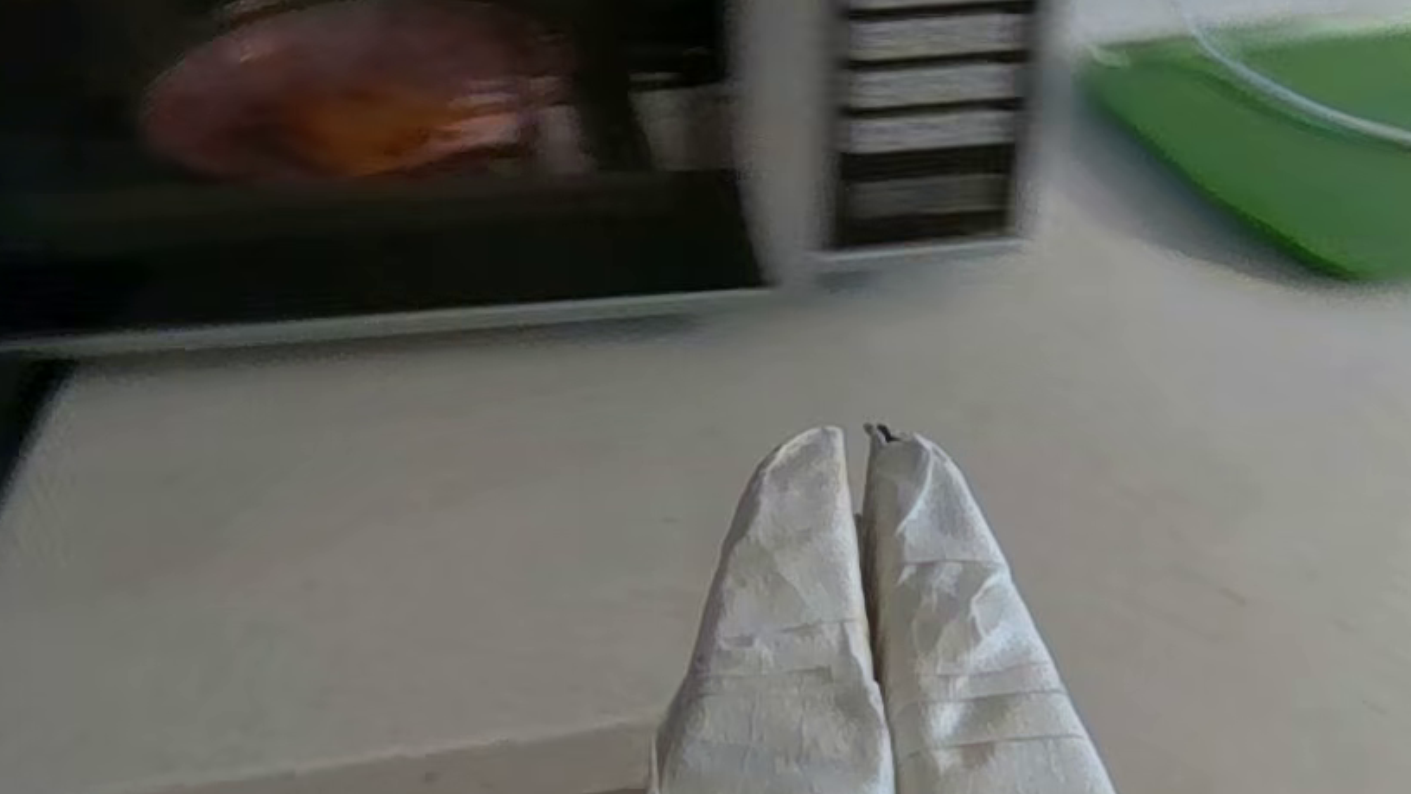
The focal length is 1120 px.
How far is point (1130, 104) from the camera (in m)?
0.70
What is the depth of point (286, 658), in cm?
40.1
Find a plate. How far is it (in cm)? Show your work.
Position in the image: (358, 83)
Edges: (141, 107), (561, 71)
Size in pixels = sqrt((561 - 141)**2 + (107 - 71)**2) = 422 px
True size ~ 15.9 cm
Depth = focal length * true size / size in pixels = 1120 * 15.9 / 422 = 42.2 cm
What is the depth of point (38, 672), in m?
0.40
